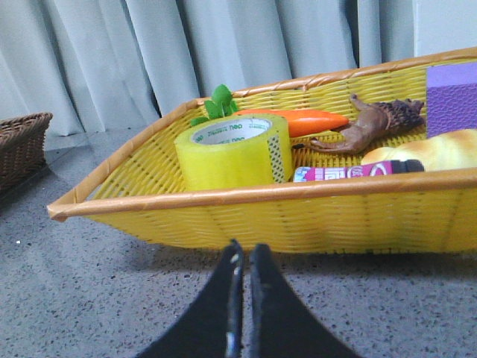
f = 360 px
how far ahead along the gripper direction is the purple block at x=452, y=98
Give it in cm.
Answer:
22.0cm.
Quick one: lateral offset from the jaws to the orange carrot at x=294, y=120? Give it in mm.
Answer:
Right: 59mm.
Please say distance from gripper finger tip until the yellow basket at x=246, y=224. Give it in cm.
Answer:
10.6cm.
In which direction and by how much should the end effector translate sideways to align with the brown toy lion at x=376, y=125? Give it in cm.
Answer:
Right: 14.0cm.
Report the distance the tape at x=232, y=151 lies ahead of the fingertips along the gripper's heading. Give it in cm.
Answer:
19.7cm.
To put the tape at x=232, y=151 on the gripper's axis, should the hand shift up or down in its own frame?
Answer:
Down.
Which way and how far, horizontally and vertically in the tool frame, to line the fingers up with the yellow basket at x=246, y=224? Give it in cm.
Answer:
Right: 0.4cm / down: 3.8cm.
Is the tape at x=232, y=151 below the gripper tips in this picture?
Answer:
No.
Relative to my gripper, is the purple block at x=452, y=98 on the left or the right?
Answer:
Right.
